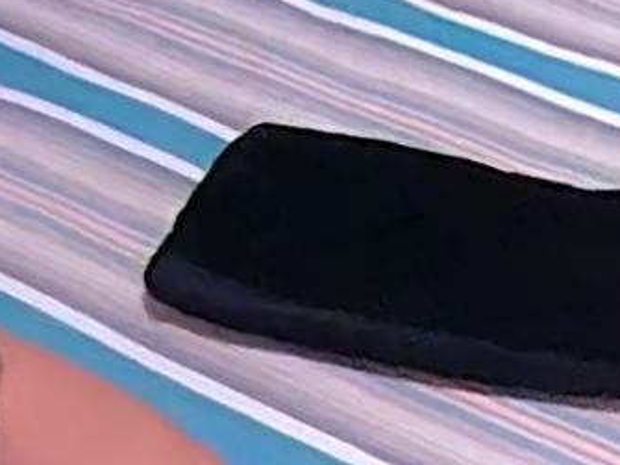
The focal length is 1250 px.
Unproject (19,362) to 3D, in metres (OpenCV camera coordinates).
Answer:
(-0.096, 0.043, 0.417)

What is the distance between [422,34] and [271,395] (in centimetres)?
32.6

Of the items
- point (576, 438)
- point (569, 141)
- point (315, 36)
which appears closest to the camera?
point (576, 438)

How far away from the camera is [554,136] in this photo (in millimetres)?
804

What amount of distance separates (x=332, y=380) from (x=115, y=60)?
1.112 ft

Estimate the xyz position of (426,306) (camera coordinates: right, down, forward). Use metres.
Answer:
(0.066, 0.042, 0.709)

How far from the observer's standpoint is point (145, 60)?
909mm

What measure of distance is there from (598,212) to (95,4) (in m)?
0.438

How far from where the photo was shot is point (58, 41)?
93.5 cm

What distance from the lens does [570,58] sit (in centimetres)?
86.9

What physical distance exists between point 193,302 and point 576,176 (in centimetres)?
24.9

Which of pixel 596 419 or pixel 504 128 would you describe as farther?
pixel 504 128

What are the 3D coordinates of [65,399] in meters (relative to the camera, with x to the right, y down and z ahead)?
(-0.081, 0.055, 0.417)

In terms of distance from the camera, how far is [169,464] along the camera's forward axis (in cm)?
40.4

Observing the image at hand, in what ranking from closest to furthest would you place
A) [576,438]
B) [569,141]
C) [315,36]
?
[576,438]
[569,141]
[315,36]

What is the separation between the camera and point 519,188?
73.7 cm

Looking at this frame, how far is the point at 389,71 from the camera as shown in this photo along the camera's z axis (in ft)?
2.875

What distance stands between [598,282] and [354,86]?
256 millimetres

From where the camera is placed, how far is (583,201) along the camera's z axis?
28.50 inches

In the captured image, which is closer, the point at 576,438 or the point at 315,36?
the point at 576,438

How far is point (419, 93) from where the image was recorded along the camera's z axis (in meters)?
0.859

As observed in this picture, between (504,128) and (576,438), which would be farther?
(504,128)

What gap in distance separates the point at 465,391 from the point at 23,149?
352 millimetres
